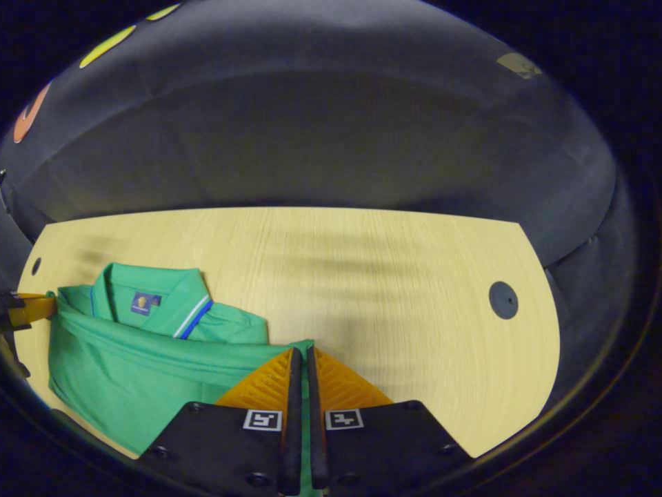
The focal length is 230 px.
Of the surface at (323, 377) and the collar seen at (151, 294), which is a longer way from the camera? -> The collar seen at (151, 294).
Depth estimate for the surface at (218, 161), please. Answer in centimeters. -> 20.4 centimeters.
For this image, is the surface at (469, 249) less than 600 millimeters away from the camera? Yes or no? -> Yes.
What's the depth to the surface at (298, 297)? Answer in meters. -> 0.193 meters.
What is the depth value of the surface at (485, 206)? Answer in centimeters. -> 27.5 centimeters.
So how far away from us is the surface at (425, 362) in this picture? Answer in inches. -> 6.3 inches.
